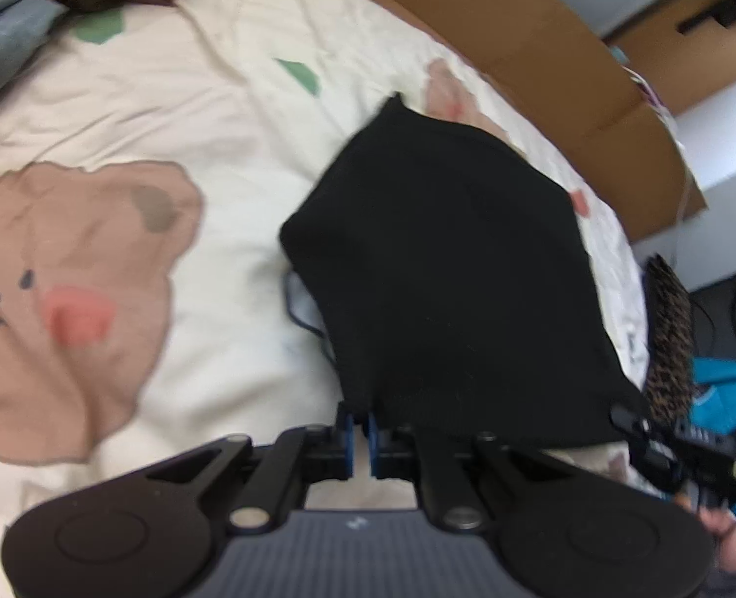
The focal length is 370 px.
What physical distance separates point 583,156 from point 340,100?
0.511 m

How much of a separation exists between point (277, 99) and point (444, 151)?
139 millimetres

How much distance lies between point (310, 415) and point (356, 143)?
0.606 feet

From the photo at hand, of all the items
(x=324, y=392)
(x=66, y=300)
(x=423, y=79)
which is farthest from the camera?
(x=423, y=79)

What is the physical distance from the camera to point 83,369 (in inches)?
4.70

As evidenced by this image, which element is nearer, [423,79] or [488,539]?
[488,539]

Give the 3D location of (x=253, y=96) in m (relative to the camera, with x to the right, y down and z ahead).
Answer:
(-0.081, -0.150, 0.224)

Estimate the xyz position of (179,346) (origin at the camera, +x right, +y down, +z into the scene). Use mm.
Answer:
(-88, 21, 151)

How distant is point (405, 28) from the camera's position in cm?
40.4

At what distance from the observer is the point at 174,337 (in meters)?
0.151

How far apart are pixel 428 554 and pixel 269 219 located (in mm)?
190

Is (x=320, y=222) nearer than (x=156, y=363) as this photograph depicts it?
No

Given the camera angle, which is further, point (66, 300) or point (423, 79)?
point (423, 79)

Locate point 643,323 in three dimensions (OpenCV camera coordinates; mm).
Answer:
(464, 33, 476)

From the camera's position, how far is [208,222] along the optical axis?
0.182 m

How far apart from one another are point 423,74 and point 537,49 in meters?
0.299

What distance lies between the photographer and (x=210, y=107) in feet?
0.661

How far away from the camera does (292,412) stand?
6.58 inches

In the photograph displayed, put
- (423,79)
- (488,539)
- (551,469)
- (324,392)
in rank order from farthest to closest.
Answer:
1. (423,79)
2. (324,392)
3. (551,469)
4. (488,539)

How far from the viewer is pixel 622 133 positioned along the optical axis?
1.526 ft

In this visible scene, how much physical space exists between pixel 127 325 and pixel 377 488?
151 millimetres

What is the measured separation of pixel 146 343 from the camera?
14.2cm

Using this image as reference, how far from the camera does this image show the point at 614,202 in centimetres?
56.3
